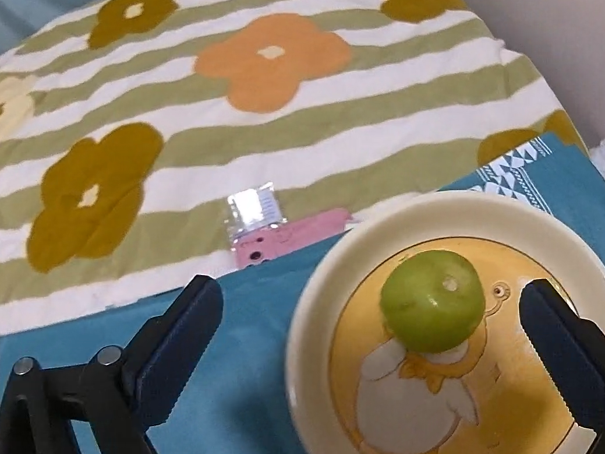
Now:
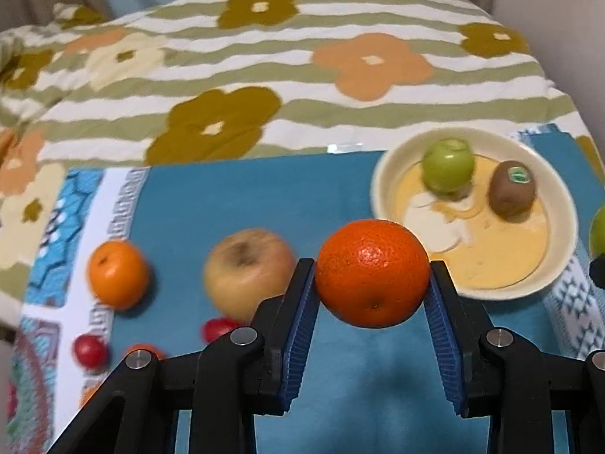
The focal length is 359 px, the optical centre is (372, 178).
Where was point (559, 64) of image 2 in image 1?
[500, 13]
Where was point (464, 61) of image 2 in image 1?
[389, 31]
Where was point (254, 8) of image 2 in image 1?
[127, 14]
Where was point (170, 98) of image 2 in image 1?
[41, 160]
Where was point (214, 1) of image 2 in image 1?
[84, 16]
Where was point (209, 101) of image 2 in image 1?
[80, 157]
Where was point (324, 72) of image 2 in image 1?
[211, 83]
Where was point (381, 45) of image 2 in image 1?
[281, 29]
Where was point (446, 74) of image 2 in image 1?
[369, 52]
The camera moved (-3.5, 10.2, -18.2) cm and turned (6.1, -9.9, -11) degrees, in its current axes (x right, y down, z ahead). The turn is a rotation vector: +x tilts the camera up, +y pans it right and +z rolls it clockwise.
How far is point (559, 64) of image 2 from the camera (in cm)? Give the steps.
Same point in image 1: (500, 13)
Lens distortion: too large to triangulate
Depth by eye ≈ 103.1 cm
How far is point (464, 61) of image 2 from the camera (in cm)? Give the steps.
Same point in image 1: (389, 31)
Lens distortion: too large to triangulate
Depth by eye ≈ 88.5 cm
